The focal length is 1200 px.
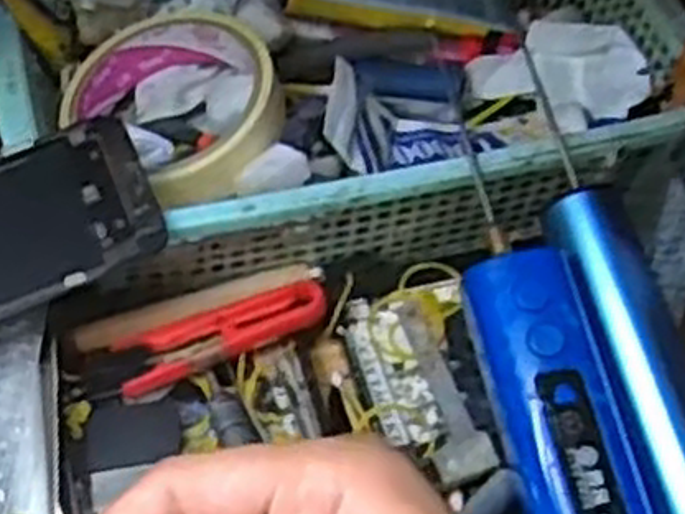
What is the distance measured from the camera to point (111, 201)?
1.363 feet

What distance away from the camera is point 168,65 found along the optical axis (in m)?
0.517

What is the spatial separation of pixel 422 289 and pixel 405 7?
0.419 feet

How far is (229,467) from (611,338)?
17.6 cm

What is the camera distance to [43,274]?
399 millimetres

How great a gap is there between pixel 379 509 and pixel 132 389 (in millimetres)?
198

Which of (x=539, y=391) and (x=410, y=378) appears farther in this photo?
(x=410, y=378)

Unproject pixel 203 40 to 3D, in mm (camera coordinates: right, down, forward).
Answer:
(-58, -90, 499)

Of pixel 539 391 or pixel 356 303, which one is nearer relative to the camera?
pixel 539 391

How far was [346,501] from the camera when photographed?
26.5 centimetres

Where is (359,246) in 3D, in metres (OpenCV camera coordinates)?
(0.006, -0.004, 0.468)

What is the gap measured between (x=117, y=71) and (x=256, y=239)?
0.354 feet

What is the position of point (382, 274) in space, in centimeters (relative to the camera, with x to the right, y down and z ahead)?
(1.6, 0.7, 47.8)

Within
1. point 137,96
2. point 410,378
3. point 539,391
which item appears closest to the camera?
point 539,391

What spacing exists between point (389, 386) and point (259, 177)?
0.094 meters

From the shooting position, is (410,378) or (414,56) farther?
(414,56)

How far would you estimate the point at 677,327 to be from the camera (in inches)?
16.26

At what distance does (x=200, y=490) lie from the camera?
269mm

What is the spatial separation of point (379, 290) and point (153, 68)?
0.139 metres

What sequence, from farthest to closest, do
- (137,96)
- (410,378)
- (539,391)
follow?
(137,96) → (410,378) → (539,391)

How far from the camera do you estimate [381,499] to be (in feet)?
0.863

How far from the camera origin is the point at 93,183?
0.421m

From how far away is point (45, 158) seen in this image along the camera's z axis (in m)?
0.431
